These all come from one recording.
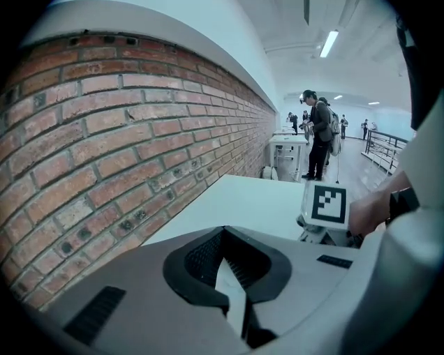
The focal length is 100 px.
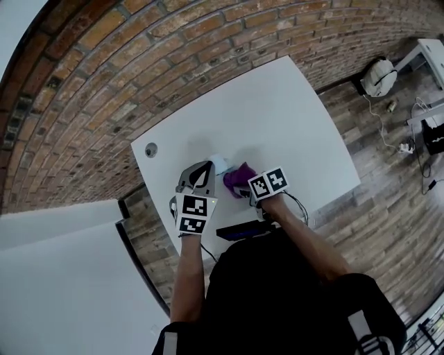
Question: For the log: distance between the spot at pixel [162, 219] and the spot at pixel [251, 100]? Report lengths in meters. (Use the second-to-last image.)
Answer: approx. 1.40 m

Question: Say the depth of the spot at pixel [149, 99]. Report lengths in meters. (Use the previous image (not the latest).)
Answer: approx. 0.25 m

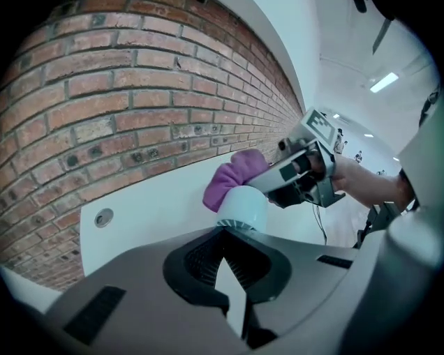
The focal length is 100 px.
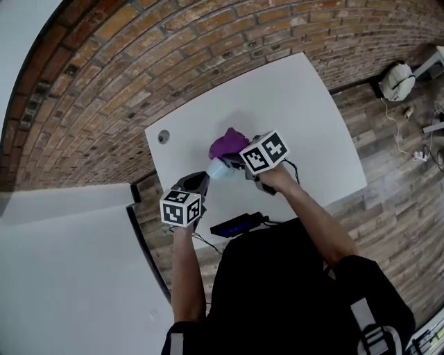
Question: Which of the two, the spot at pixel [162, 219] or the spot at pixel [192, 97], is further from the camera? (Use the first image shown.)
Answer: the spot at pixel [192, 97]

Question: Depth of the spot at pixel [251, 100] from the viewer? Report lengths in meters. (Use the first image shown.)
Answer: approx. 1.05 m

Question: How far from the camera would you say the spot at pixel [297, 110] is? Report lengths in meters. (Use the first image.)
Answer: approx. 2.65 m

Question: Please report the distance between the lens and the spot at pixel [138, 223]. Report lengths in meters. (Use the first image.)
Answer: approx. 0.27 m

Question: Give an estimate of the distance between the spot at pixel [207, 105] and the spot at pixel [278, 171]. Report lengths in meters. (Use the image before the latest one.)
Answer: approx. 0.40 m

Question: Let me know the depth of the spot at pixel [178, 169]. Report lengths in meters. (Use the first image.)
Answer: approx. 0.39 m

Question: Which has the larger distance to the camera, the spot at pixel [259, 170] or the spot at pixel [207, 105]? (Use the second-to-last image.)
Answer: the spot at pixel [207, 105]

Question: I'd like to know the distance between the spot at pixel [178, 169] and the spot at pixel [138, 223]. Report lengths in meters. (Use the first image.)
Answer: approx. 0.24 m

